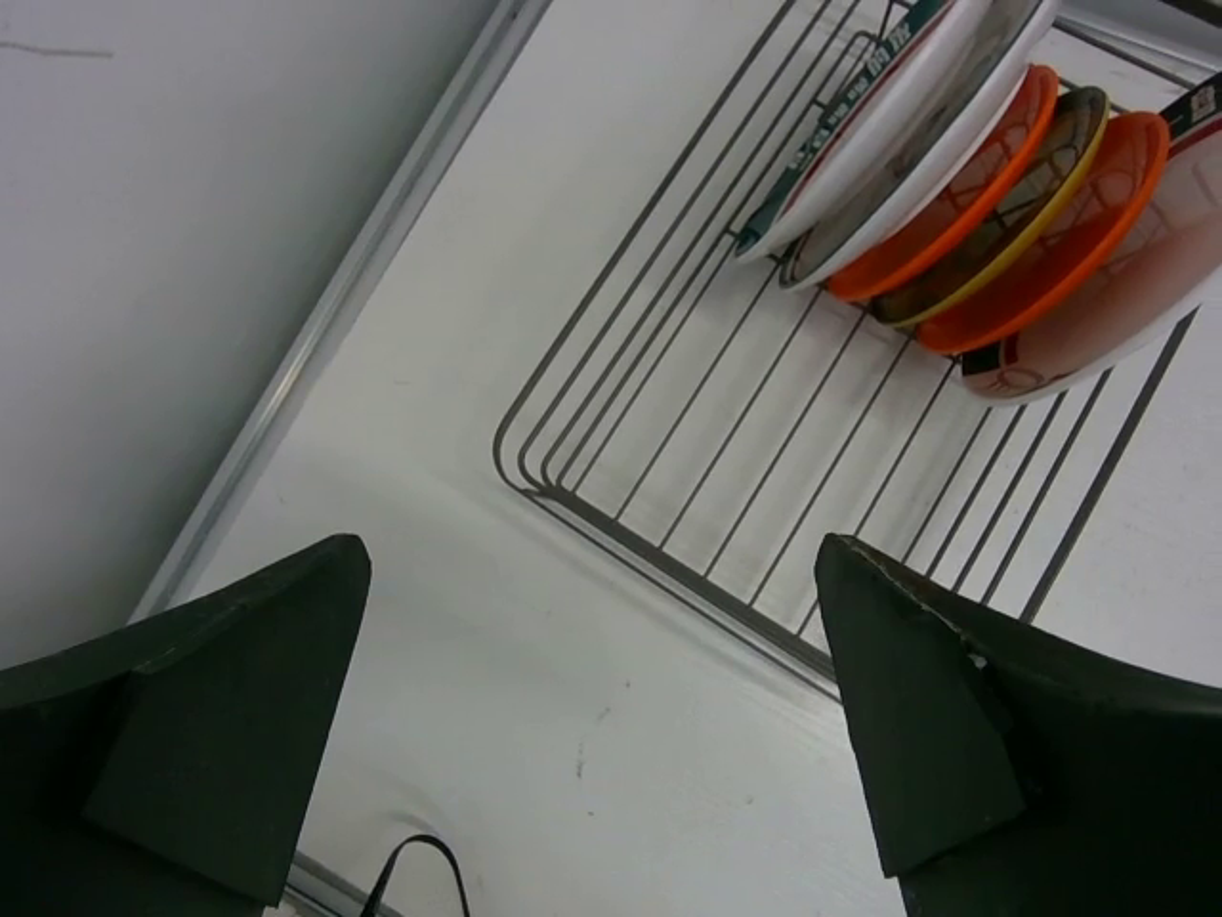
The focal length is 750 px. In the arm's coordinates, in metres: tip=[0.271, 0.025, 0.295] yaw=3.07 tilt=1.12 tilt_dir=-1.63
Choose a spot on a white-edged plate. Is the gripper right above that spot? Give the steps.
White-edged plate: pixel (1165, 268)
Where the gripper would land: (627, 615)
Offset right in the picture ≈ 0.222 m
Offset up in the picture ≈ 0.126 m
Picture right, in the arm's axes = (cos(yaw), sin(yaw)) = (cos(3.07), sin(3.07)) = (-0.997, 0.072)
Picture up, in the arm's axes = (-sin(yaw), cos(yaw)) = (-0.072, -0.997)
Move = offset right · picture right + offset up · picture up = 0.222 · (-0.997, 0.072) + 0.126 · (-0.072, -0.997) = (-0.230, -0.110) m
Goal = tip + move = (0.271, 0.025) + (-0.230, -0.110) = (0.041, -0.085) m
Length of the move = √((-0.230)² + (-0.110)²) = 0.255 m
Lined up (within 0.02 m)? 0.255 ≥ 0.02, so no
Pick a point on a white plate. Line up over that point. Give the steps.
White plate: pixel (913, 176)
Where the gripper would land: (627, 615)
Offset right in the picture ≈ 0.122 m
Offset up in the picture ≈ 0.165 m
Picture right, in the arm's axes = (cos(yaw), sin(yaw)) = (cos(3.07), sin(3.07)) = (-0.997, 0.072)
Picture up, in the arm's axes = (-sin(yaw), cos(yaw)) = (-0.072, -0.997)
Move = offset right · picture right + offset up · picture up = 0.122 · (-0.997, 0.072) + 0.165 · (-0.072, -0.997) = (-0.134, -0.156) m
Goal = tip + move = (0.271, 0.025) + (-0.134, -0.156) = (0.137, -0.131) m
Length of the move = √((-0.134)² + (-0.156)²) = 0.206 m
Already lined up (within 0.02 m)? 0.206 ≥ 0.02, so no
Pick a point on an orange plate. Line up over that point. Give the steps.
Orange plate: pixel (1110, 201)
Where the gripper would land: (627, 615)
Offset right in the picture ≈ 0.217 m
Offset up in the picture ≈ 0.168 m
Picture right, in the arm's axes = (cos(yaw), sin(yaw)) = (cos(3.07), sin(3.07)) = (-0.997, 0.072)
Picture up, in the arm's axes = (-sin(yaw), cos(yaw)) = (-0.072, -0.997)
Move = offset right · picture right + offset up · picture up = 0.217 · (-0.997, 0.072) + 0.168 · (-0.072, -0.997) = (-0.228, -0.152) m
Goal = tip + move = (0.271, 0.025) + (-0.228, -0.152) = (0.043, -0.127) m
Length of the move = √((-0.228)² + (-0.152)²) = 0.274 m
Already lined up (within 0.02 m)? 0.274 ≥ 0.02, so no
